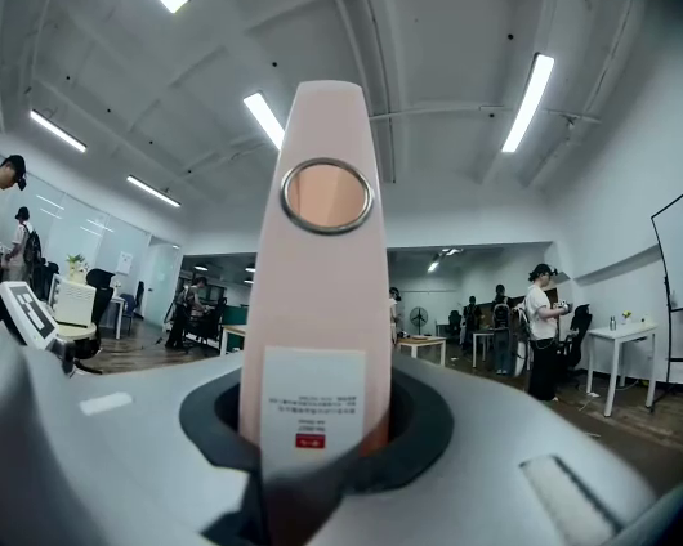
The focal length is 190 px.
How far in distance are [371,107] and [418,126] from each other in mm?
702

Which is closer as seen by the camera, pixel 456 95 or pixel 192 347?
pixel 456 95

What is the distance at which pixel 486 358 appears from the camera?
3.890 metres

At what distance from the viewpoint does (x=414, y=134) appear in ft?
7.306

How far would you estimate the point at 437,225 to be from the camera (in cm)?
285.0

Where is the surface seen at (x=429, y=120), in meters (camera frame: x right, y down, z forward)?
(1.194, -1.913, 1.965)

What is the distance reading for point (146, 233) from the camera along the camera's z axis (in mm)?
3252

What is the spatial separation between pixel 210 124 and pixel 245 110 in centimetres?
76.6

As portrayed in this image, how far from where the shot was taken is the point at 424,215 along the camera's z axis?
115.63 inches

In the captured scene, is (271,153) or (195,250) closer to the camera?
(271,153)

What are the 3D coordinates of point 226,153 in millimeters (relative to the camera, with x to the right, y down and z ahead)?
(-2161, -2225, 2863)

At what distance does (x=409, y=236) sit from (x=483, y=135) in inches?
72.79

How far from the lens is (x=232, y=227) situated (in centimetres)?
402.8

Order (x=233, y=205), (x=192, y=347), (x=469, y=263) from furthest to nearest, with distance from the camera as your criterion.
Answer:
(x=469, y=263)
(x=233, y=205)
(x=192, y=347)

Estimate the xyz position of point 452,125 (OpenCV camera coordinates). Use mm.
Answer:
(1528, -1875, 1969)

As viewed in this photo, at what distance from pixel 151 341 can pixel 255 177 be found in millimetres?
4015

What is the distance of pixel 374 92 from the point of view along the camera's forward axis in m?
1.648

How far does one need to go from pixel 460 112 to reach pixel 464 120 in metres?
0.142

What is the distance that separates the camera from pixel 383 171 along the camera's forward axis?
9.771 feet

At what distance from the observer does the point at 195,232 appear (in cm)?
444.0

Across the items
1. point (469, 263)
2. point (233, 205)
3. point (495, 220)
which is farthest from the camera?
point (469, 263)

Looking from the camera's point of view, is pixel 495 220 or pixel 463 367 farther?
pixel 463 367

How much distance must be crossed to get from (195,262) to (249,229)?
278.7 centimetres
